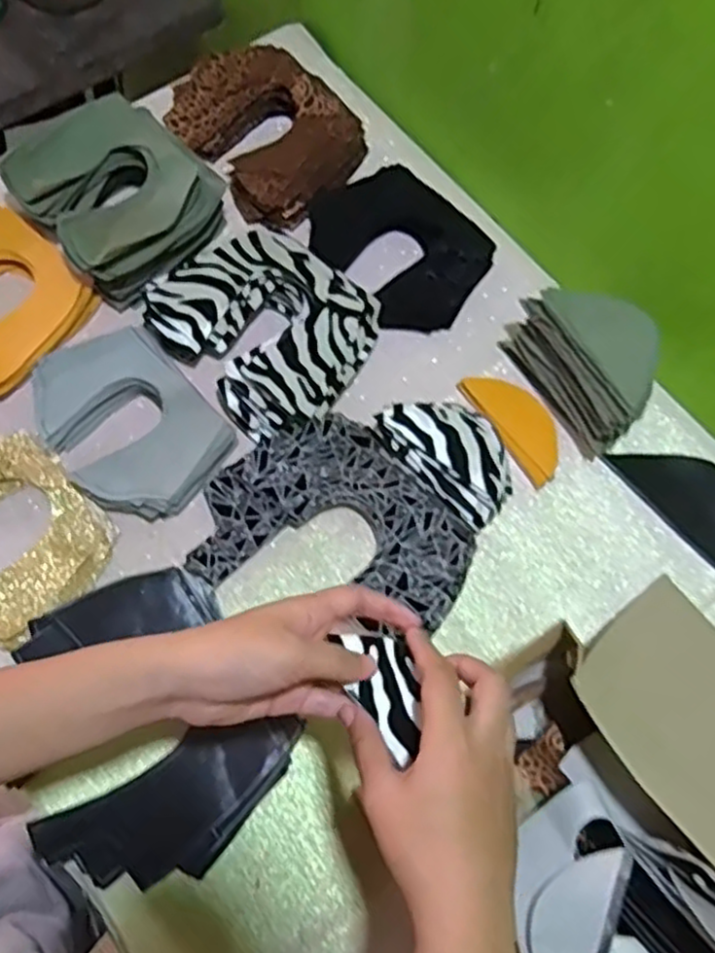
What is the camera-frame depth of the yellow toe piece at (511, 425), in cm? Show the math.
Edges: (469, 377), (550, 482)
Real span across the line of sight ≈ 11.0 cm
Apparent span = √((550 - 469)² + (482 - 377)²) = 133 px
Focal length ≈ 720 px
Distance = focal length × real span / apparent span = 720 × 11.0 / 133 = 59.5 cm
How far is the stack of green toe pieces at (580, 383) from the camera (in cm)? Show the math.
Edges: (523, 300), (627, 432)
Real span across the line of sight ≈ 13.6 cm
Apparent span = √((627 - 523)² + (432 - 300)²) = 168 px
Distance = focal length × real span / apparent span = 720 × 13.6 / 168 = 58.3 cm
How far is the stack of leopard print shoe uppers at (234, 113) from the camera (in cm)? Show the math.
Edges: (208, 57), (324, 193)
Real span across the line of sight ≈ 16.9 cm
Apparent span = √((324 - 208)² + (193 - 57)²) = 179 px
Distance = focal length × real span / apparent span = 720 × 16.9 / 179 = 68.0 cm
